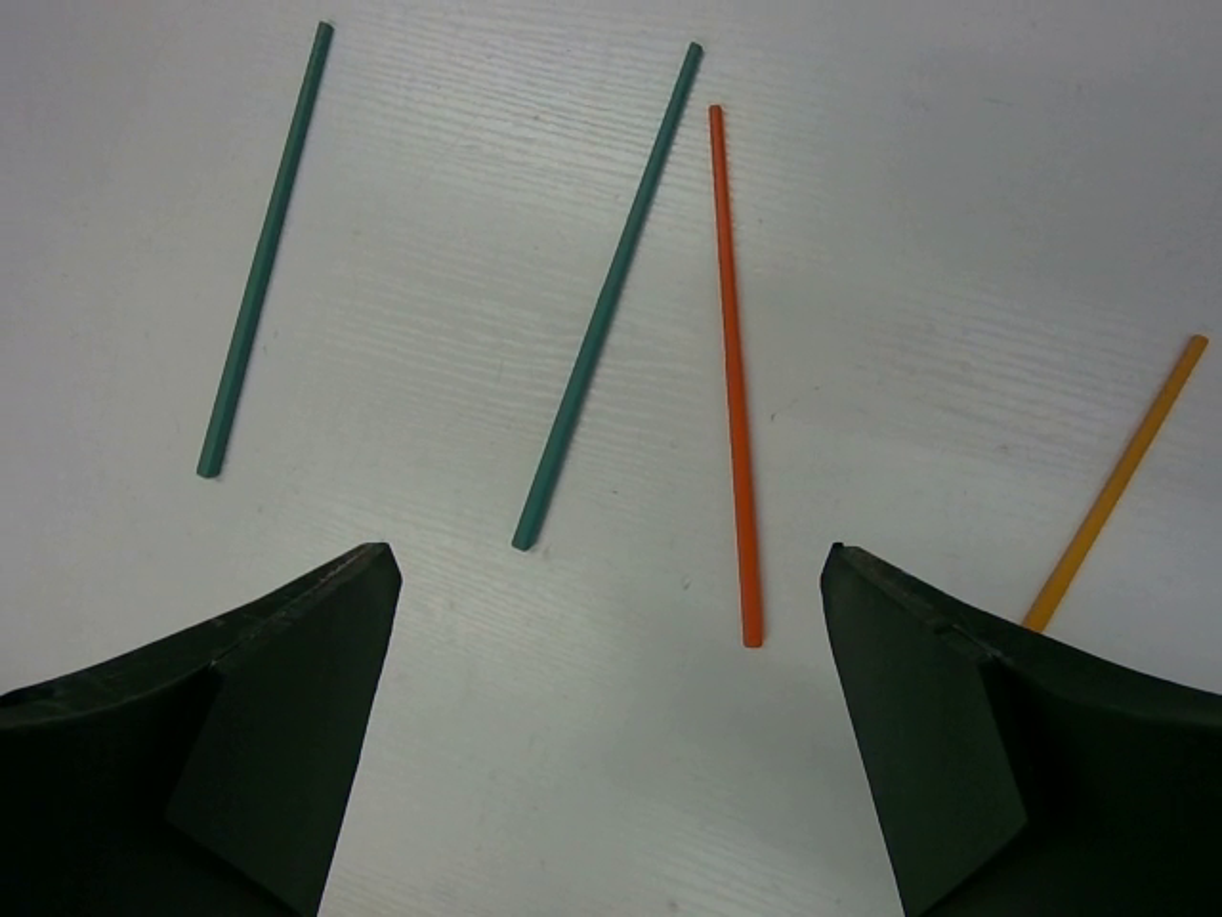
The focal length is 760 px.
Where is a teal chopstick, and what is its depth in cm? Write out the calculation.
Location: (604, 310)
Opposite edges: (521, 550), (697, 45)
Apparent size = √((697 - 521)² + (550 - 45)²) = 535 px
Actual size ≈ 18.8 cm
Distance = focal length · actual size / apparent size = 760 · 18.8 / 535 = 26.7 cm
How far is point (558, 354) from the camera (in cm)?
27.6
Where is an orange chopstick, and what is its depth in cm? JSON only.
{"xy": [736, 386], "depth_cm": 26.1}
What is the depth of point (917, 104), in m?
0.237
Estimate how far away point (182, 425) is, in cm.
32.1
